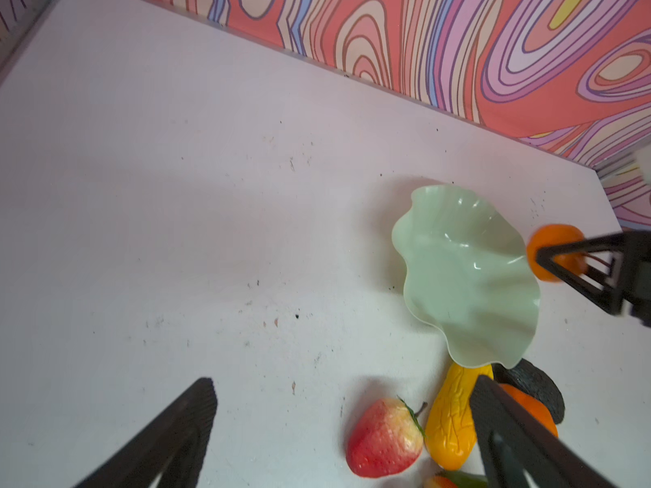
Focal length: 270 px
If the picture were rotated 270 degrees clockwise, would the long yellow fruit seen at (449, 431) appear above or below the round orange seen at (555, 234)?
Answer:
below
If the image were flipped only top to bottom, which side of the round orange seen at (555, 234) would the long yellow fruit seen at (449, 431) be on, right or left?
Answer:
left
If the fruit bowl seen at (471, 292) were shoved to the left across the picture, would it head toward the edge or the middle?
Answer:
the middle
